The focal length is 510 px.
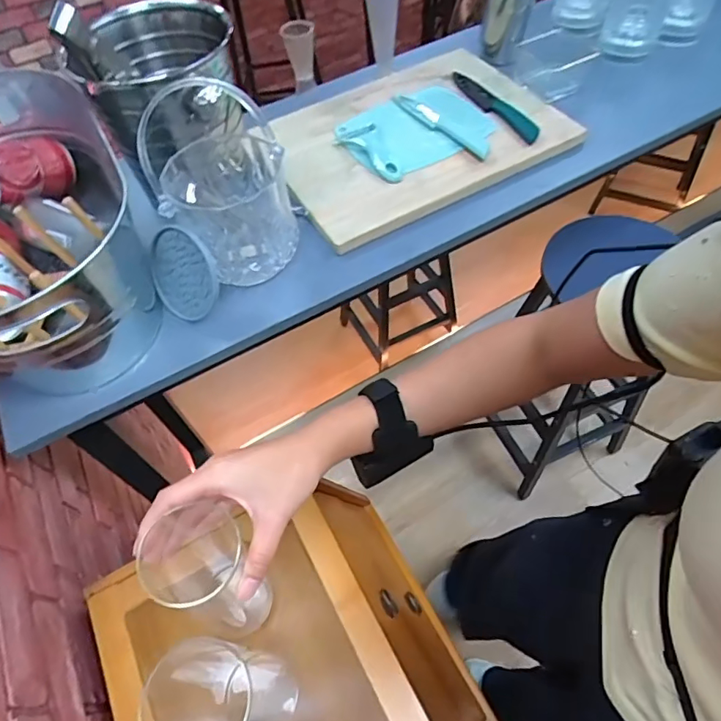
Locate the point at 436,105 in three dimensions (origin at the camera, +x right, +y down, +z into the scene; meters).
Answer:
(0.104, -0.350, 0.697)

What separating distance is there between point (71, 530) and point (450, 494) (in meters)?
0.95

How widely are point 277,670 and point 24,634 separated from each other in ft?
0.69

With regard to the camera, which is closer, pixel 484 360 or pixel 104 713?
pixel 484 360

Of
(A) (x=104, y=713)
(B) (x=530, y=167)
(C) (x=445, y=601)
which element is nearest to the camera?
(A) (x=104, y=713)

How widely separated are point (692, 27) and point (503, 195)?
0.46 meters

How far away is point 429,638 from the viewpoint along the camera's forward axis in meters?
0.57

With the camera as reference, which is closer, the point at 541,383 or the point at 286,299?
the point at 541,383

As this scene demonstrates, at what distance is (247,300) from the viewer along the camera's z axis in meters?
0.56

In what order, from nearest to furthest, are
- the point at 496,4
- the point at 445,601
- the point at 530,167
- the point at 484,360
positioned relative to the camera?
the point at 484,360 → the point at 530,167 → the point at 496,4 → the point at 445,601

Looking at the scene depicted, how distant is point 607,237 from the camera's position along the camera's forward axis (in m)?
0.94

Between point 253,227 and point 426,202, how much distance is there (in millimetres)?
200

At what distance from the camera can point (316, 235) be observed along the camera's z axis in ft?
1.95

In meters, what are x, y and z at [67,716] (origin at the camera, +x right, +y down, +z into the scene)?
(-0.231, 0.280, 0.400)

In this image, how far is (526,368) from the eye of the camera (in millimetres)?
390

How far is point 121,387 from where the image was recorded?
52.5 cm

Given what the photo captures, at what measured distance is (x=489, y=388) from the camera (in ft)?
1.30

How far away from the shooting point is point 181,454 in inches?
46.30

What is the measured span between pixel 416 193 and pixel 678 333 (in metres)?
0.37

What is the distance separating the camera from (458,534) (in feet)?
4.29

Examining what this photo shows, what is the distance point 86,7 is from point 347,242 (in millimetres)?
1976

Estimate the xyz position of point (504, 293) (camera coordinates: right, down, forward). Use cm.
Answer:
(51.1, -23.8, 180.5)

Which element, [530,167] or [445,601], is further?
[445,601]
